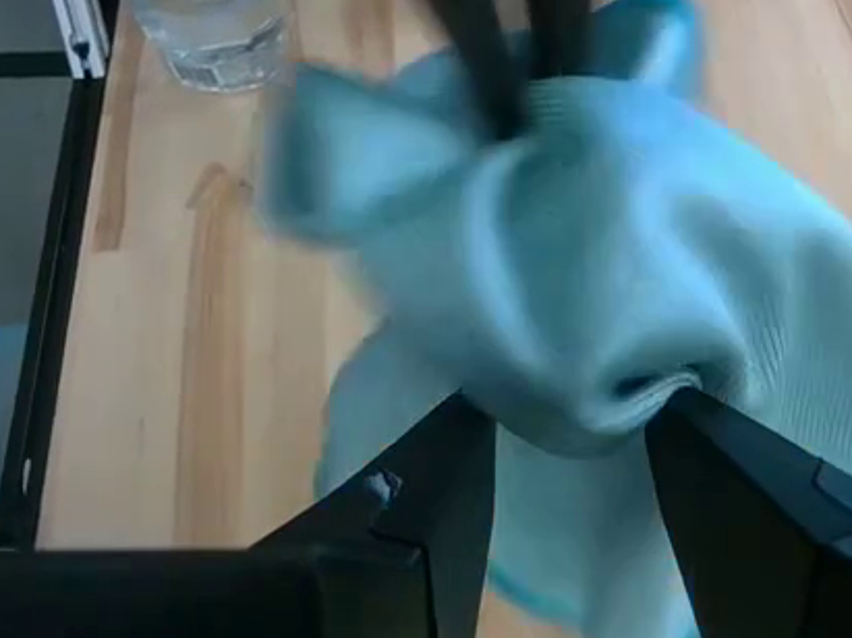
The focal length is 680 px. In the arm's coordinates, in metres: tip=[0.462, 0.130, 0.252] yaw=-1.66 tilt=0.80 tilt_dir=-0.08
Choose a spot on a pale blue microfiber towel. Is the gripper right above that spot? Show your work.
Pale blue microfiber towel: at (604, 264)
Going straight down, the gripper lands at: (590, 416)
Gap right in the image ≈ 0.000 m
Gap up in the image ≈ 0.015 m
Image right, in the arm's axes = (cos(yaw), sin(yaw)) = (cos(-1.66), sin(-1.66)) = (-0.089, -0.996)
Image up, in the arm's axes = (-sin(yaw), cos(yaw)) = (0.996, -0.089)
Move = gap right * image right + gap up * image up = 0.000 * (-0.089, -0.996) + 0.015 * (0.996, -0.089) = (0.015, -0.001) m
Target = tip + move = (0.462, 0.130) + (0.015, -0.001) = (0.477, 0.129) m
Distance to move = sqrt(0.015^2 + (-0.001)^2) = 0.015 m
Lined up (within 0.02 m)? 0.015 < 0.02, so yes
